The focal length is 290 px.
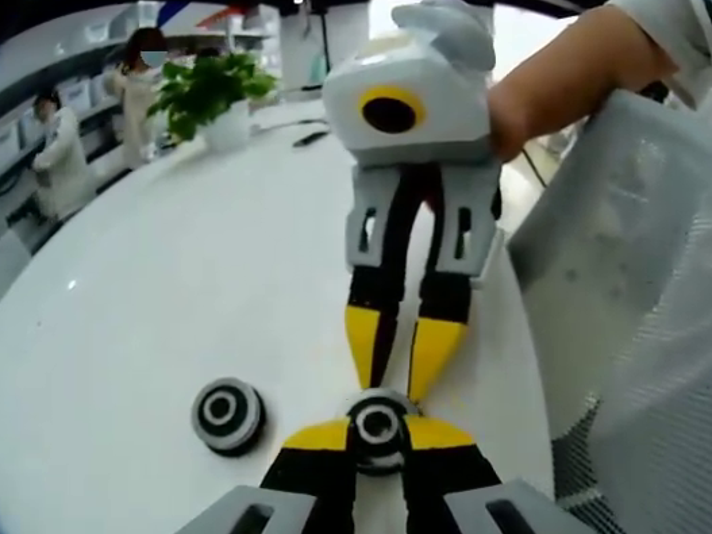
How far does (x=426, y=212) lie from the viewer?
293 mm

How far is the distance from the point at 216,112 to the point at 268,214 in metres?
0.483

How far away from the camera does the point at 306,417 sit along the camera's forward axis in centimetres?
13.8

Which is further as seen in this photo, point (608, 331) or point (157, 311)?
point (157, 311)

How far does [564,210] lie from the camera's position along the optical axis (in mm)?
195

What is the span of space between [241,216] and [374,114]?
0.275 meters

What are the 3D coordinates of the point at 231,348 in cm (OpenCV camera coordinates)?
(-8.6, 5.4, 17.8)

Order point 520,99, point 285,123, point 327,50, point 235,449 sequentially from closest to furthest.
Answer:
1. point 235,449
2. point 520,99
3. point 285,123
4. point 327,50

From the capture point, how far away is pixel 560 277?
196 millimetres

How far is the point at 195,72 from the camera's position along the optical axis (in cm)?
51.4

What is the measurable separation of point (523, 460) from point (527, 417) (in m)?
0.026

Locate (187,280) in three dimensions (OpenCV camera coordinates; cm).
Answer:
(-16.3, 1.0, 24.3)

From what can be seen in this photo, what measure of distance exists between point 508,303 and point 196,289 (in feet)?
0.851

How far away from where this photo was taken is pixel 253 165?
50.4cm

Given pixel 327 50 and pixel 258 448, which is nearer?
pixel 258 448

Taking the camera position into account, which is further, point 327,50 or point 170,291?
point 327,50

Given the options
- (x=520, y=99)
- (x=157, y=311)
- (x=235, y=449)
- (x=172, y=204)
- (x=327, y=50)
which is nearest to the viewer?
(x=235, y=449)

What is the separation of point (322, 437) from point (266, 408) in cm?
6.9

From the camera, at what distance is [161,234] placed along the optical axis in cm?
33.3

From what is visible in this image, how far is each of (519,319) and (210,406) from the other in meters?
0.202

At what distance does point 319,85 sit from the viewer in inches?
67.33

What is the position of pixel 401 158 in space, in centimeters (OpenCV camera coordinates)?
(2.3, -5.6, 13.9)

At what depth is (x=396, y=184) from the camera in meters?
0.147
